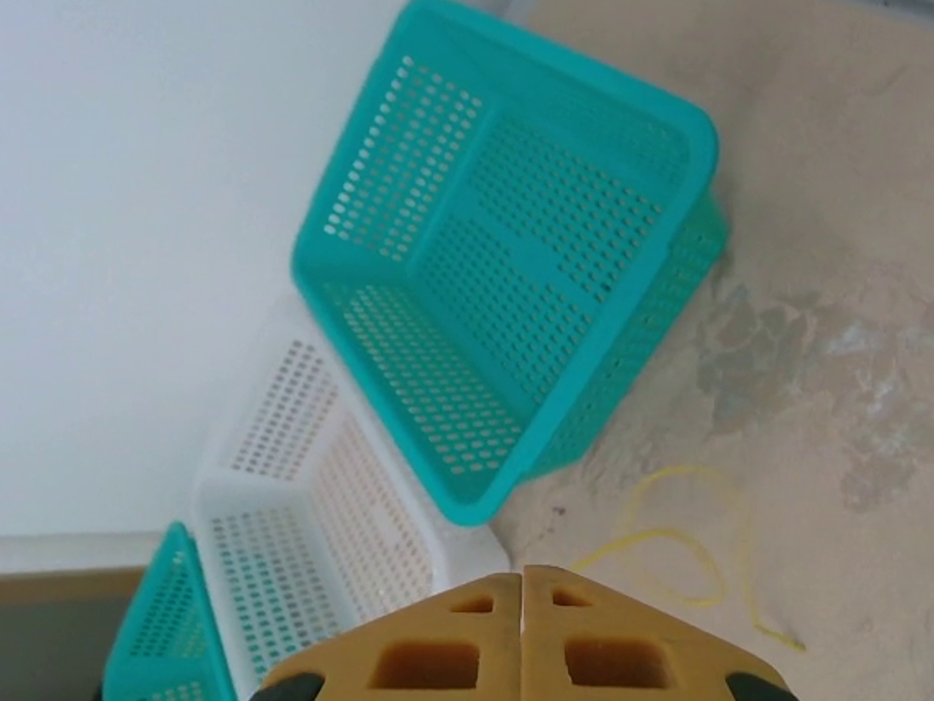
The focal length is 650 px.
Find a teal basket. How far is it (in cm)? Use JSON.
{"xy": [512, 229], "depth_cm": 53.2}
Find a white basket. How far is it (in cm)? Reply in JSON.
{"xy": [322, 537], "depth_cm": 65.2}
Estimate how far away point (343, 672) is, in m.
0.06
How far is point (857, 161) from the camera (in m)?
0.35
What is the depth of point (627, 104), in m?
0.34
